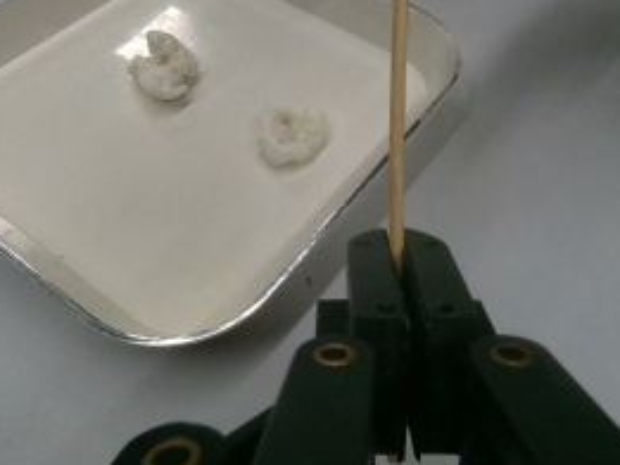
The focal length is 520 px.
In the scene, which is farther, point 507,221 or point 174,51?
point 174,51

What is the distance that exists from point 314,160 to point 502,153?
2.54 inches

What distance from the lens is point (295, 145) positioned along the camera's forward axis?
0.164 m

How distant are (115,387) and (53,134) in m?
0.092

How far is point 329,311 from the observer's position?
0.085 metres

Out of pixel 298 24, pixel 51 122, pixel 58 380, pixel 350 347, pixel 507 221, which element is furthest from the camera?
pixel 298 24

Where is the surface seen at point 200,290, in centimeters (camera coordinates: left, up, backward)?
(3.0, -1.6, -14.5)

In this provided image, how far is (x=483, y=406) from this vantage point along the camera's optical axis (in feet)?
0.203

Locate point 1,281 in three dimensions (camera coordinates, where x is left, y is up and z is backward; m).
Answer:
(0.087, -0.014, -0.150)

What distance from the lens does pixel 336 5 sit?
7.95 inches

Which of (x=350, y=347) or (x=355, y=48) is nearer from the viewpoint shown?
(x=350, y=347)

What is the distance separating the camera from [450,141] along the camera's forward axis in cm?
17.7

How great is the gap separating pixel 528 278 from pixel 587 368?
2.9 cm

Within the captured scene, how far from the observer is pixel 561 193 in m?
0.164

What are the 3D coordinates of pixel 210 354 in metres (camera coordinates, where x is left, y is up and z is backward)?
(0.026, -0.032, -0.137)

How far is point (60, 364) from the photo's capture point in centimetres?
13.6

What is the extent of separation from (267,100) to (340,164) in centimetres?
3.8

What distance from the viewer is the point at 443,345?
71 mm

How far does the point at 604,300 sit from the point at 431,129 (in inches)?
3.11

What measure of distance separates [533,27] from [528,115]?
2.05 inches

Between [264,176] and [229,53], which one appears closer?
[264,176]

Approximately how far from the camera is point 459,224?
0.158m

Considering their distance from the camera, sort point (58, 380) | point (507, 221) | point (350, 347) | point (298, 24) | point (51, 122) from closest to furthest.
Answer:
1. point (350, 347)
2. point (58, 380)
3. point (507, 221)
4. point (51, 122)
5. point (298, 24)
